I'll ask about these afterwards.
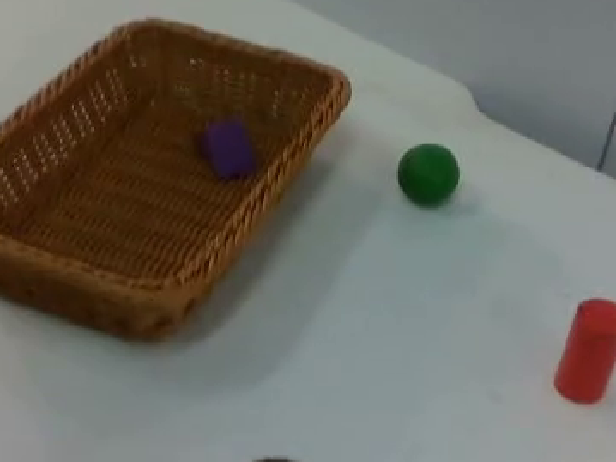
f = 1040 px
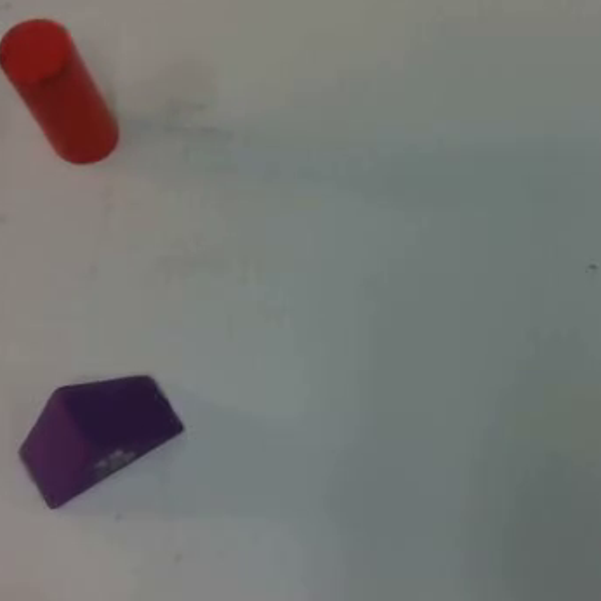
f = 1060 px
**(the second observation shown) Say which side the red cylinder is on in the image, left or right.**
left

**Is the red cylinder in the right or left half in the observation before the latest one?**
right

